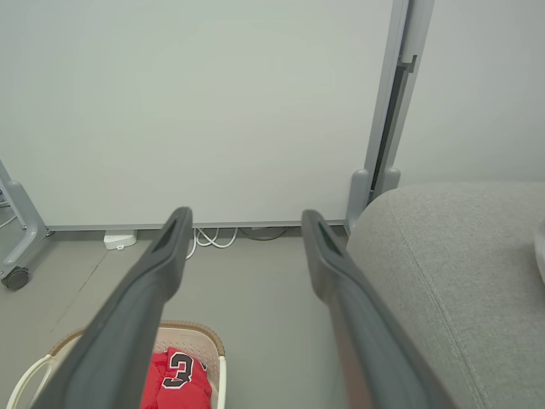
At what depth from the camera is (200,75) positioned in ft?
1.885

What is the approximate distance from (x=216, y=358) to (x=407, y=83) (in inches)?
25.60

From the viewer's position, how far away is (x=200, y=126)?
2.093 feet

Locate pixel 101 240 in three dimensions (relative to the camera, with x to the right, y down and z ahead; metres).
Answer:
(-0.558, 0.118, 0.858)

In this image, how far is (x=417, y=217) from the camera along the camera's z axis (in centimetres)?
39.0

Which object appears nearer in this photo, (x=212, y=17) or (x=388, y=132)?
(x=212, y=17)

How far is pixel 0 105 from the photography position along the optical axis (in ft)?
1.910

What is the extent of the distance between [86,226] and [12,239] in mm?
327

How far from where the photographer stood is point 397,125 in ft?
2.161

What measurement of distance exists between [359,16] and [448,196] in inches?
14.76

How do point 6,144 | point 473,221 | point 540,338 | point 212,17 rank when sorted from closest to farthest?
1. point 540,338
2. point 473,221
3. point 212,17
4. point 6,144

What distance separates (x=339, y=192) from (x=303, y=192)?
0.096 m

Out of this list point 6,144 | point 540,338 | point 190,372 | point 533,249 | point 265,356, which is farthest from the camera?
point 6,144

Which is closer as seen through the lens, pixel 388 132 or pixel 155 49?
pixel 155 49

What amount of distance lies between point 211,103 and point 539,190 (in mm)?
598

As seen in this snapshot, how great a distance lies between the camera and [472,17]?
535mm

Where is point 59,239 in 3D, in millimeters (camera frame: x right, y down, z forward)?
(-708, 116, 855)

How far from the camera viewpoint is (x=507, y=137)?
0.680m

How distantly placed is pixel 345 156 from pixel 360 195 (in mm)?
126

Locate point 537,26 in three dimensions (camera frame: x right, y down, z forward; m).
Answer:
(0.521, -0.348, 0.542)

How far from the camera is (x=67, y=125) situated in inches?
24.37

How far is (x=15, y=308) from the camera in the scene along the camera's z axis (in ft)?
2.097

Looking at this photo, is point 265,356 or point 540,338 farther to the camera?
point 265,356
